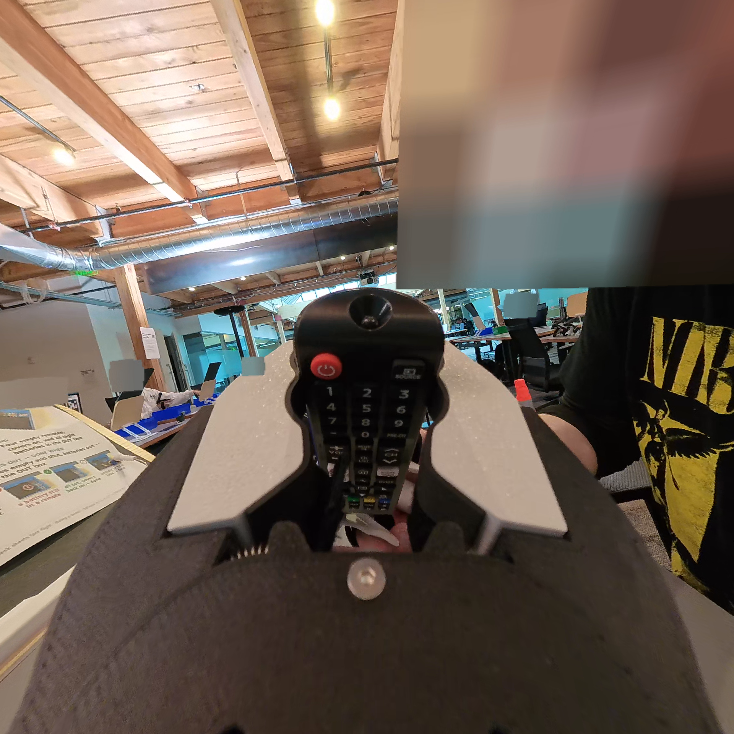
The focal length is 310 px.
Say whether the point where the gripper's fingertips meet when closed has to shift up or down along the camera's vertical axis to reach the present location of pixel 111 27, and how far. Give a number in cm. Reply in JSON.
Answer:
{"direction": "up", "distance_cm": 223.2}

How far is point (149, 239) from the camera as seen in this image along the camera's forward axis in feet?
12.065

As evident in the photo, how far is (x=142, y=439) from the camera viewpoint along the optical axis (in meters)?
2.332

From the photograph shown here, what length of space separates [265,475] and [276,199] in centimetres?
475.8

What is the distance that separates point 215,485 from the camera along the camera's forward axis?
0.067 metres

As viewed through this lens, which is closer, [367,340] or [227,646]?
[227,646]

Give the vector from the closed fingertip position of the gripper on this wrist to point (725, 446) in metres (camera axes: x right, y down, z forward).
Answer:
(0.305, 0.078, 0.120)

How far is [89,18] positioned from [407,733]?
11.349ft

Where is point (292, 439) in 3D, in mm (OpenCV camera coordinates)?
(-19, 18, 78)

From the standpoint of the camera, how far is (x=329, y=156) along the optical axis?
3.845 meters

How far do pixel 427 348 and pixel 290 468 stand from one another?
0.051m

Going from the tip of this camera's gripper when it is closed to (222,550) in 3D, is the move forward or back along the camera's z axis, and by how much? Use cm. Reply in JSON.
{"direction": "back", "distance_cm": 8.6}

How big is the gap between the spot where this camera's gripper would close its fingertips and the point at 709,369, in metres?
0.320

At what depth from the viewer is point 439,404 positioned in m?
0.098

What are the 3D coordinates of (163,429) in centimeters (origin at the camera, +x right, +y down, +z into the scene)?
(-177.7, 54.8, 268.3)

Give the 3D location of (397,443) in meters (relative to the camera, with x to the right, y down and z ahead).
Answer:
(0.012, 0.030, 0.120)

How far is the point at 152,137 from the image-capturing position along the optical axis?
9.758 ft

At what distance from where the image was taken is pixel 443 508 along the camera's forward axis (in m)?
0.070

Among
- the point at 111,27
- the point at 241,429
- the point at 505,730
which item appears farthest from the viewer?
the point at 111,27

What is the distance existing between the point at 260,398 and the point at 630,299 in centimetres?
40.7

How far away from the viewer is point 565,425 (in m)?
0.421

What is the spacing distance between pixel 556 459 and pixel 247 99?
3.811 m

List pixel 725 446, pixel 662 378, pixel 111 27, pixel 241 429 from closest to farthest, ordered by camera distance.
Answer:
1. pixel 241 429
2. pixel 725 446
3. pixel 662 378
4. pixel 111 27

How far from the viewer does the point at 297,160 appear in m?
3.790

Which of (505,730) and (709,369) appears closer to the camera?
(505,730)

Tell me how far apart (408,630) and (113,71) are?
3712 millimetres

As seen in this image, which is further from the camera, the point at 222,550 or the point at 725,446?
the point at 725,446
